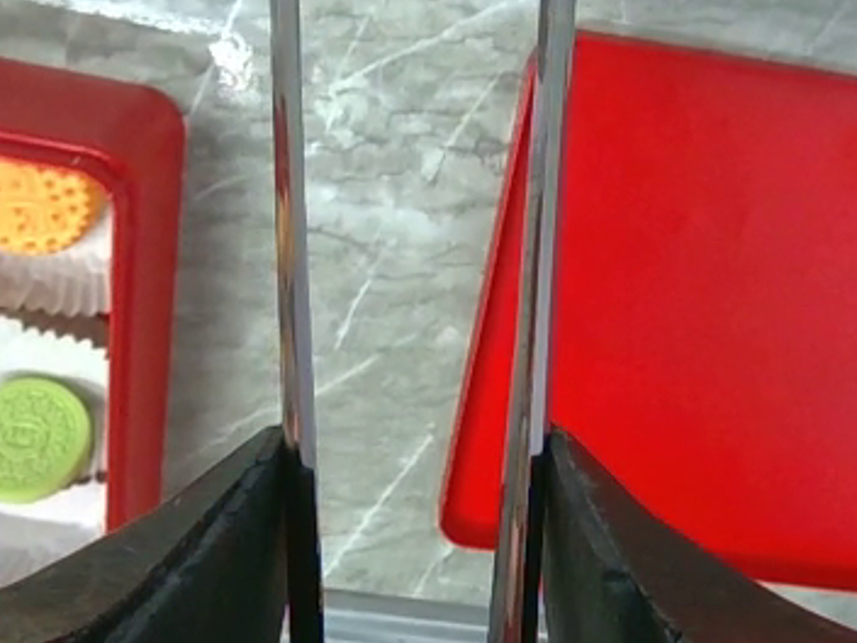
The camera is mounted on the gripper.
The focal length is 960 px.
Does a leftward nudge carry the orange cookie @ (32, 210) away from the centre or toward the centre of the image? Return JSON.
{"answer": "away from the centre"}
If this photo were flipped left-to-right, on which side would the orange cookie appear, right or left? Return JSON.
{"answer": "right"}
